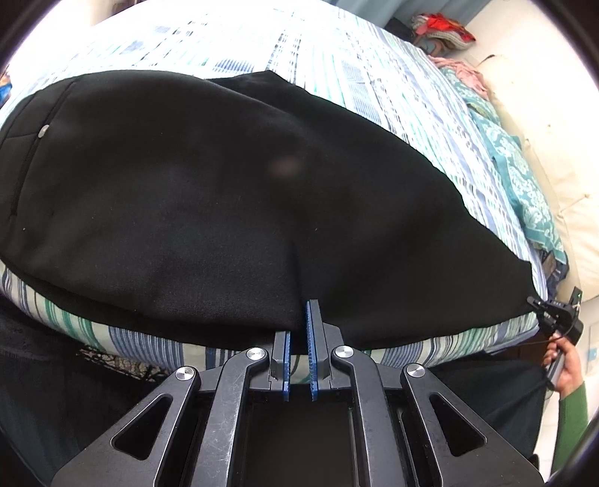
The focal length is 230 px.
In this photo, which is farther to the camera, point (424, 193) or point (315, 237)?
point (424, 193)

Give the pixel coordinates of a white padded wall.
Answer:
[542, 131]

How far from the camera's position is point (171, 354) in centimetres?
11.6

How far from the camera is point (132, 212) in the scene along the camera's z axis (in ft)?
0.38

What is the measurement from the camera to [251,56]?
0.853ft

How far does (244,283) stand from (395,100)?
1.593 feet

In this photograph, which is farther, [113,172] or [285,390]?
[113,172]

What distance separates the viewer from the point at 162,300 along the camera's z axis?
0.342ft

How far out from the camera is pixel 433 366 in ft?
0.73

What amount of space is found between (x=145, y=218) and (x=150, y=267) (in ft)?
0.11

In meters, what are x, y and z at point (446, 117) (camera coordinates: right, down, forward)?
(0.484, -0.420, 0.544)

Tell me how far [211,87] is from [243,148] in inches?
2.77

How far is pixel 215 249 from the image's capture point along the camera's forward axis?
12.8 centimetres

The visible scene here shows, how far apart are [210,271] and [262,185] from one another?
0.07 meters

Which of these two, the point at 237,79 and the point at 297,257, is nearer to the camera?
the point at 297,257

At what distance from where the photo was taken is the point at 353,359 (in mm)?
73

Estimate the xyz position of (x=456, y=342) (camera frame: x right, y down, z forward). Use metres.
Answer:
(0.192, 0.114, 0.213)

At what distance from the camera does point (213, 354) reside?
0.402 feet

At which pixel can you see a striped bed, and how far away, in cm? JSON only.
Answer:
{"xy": [337, 63], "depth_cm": 35.5}
